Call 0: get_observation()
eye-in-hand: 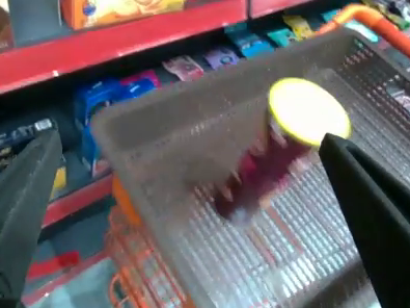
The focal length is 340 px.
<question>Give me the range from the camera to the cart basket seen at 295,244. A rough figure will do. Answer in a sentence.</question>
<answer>The cart basket seen at 295,244 has a depth from the camera of 48 cm.</answer>
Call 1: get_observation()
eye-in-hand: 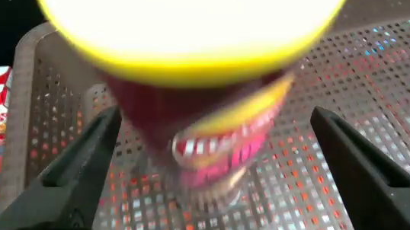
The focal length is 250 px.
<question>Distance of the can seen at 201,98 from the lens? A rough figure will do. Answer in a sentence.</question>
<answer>From the lens, the can seen at 201,98 is about 6 cm away.</answer>
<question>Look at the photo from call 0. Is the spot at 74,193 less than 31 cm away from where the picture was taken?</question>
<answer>no</answer>
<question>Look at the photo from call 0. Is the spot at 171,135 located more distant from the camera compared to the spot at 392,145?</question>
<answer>no</answer>
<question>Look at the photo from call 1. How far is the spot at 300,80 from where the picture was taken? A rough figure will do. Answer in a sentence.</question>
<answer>The spot at 300,80 appears at a camera distance of 30 cm.</answer>
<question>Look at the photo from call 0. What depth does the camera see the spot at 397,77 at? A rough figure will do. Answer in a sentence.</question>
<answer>The depth at the spot at 397,77 is 61 cm.</answer>
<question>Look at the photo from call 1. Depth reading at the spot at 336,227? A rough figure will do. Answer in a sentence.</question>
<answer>The depth at the spot at 336,227 is 23 cm.</answer>
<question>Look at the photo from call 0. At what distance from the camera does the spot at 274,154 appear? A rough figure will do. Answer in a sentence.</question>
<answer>The camera is separated from the spot at 274,154 by 32 cm.</answer>
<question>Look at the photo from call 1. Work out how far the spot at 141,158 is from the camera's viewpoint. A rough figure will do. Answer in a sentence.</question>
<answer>The depth of the spot at 141,158 is 26 cm.</answer>
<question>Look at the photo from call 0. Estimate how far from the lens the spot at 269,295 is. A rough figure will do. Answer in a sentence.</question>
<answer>The camera sees the spot at 269,295 at a depth of 44 cm.</answer>
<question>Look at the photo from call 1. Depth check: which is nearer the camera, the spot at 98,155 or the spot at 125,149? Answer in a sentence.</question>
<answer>For the spot at 98,155 versus the spot at 125,149, closer to the camera is the spot at 98,155.</answer>
